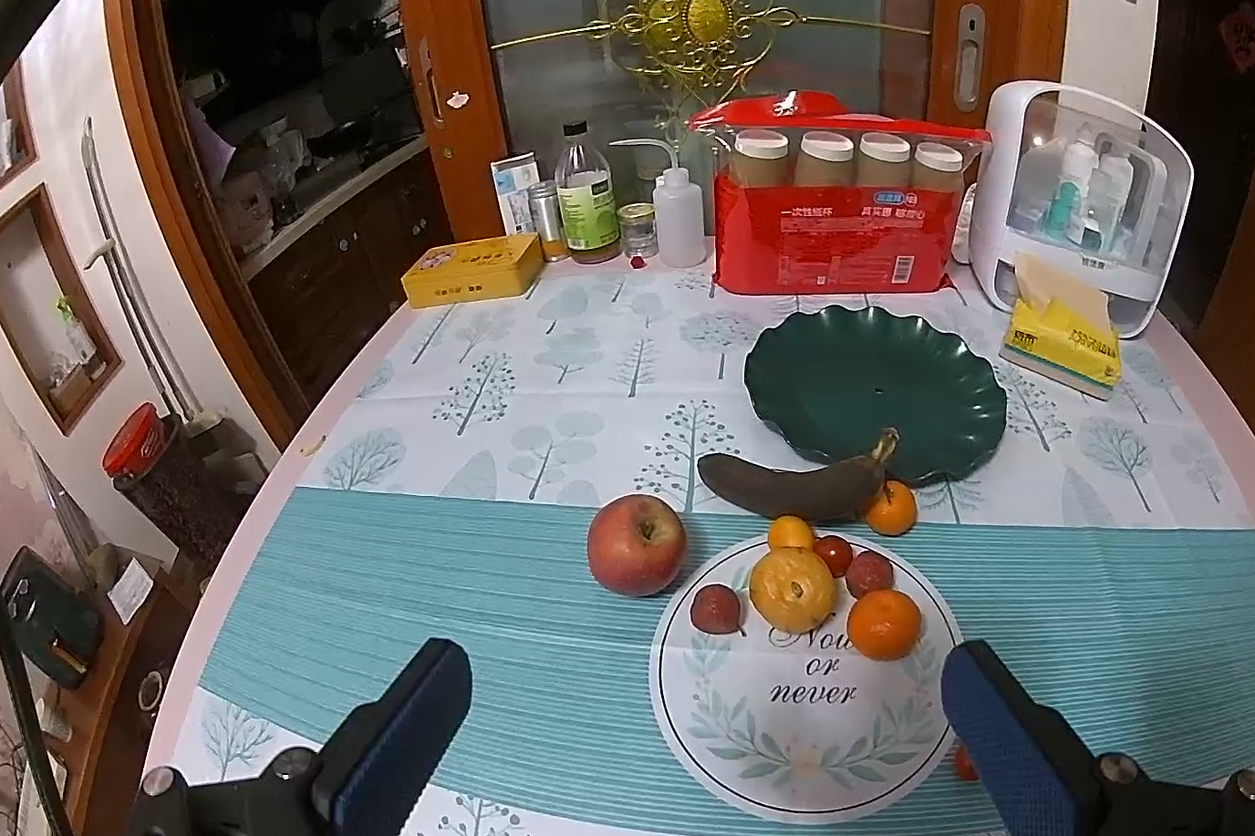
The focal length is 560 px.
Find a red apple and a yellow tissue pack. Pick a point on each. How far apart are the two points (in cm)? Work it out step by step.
Red apple: at (635, 537), depth ≈ 34.6 cm
Yellow tissue pack: at (1060, 335), depth ≈ 48.5 cm
Offset in the image plane ≈ 45.9 cm
Depth offset = 48.5 - 34.6 = 13.9 cm
Total distance = sqrt(offset in the image plane^2 + depth offset^2) = sqrt(45.9^2 + 13.9^2) = 48.0 cm
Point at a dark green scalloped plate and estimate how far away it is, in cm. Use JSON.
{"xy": [827, 376], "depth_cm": 52.1}
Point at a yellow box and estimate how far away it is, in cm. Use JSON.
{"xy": [477, 270], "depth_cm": 65.2}
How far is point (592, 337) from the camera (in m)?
0.595
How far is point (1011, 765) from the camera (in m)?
0.077
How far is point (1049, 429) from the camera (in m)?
0.468
